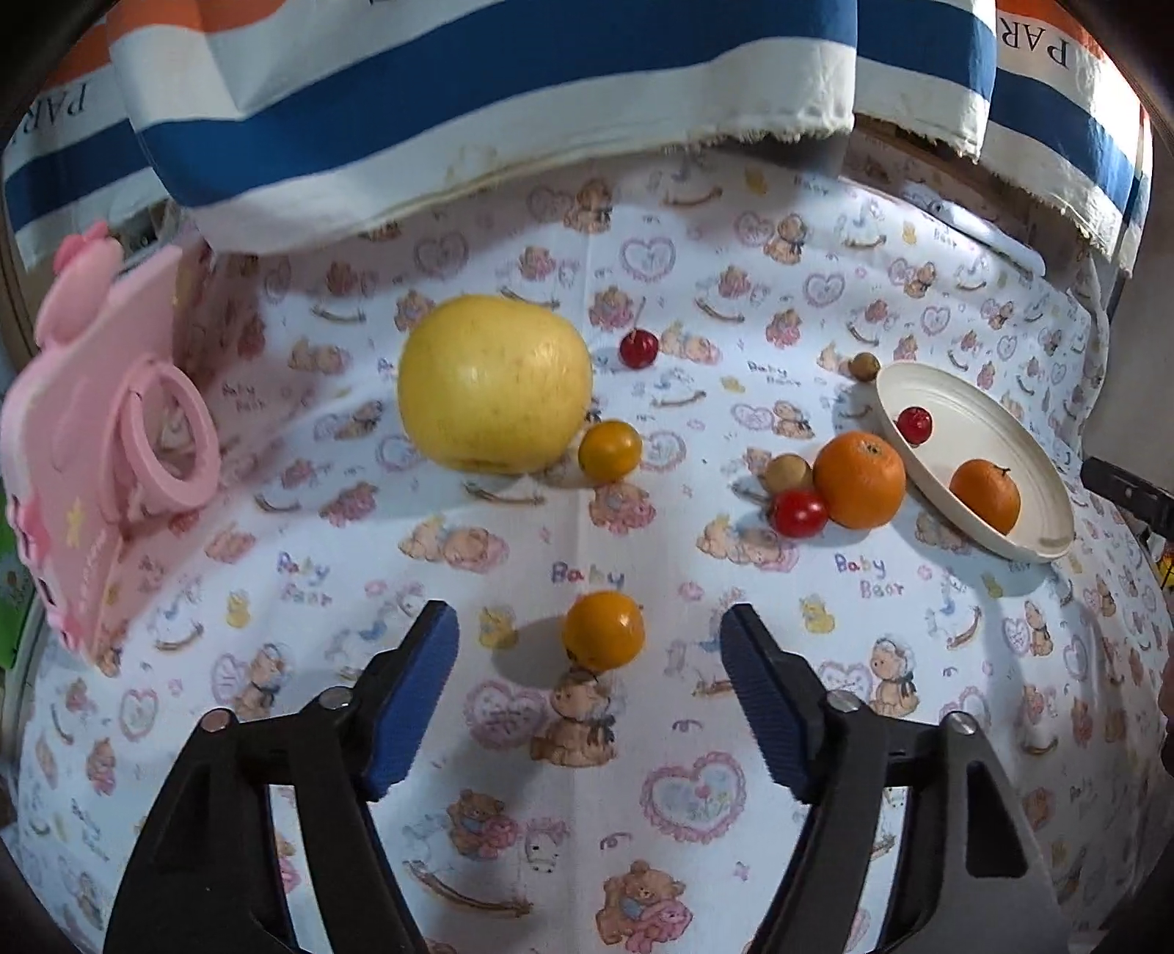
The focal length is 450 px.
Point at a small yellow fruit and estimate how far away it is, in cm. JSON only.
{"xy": [605, 624], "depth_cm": 13.9}
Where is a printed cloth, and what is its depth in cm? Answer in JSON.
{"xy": [569, 809], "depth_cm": 11.8}
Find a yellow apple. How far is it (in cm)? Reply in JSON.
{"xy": [495, 376], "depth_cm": 15.5}
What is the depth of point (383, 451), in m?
0.228
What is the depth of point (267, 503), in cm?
20.6
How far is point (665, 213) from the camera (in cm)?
23.9
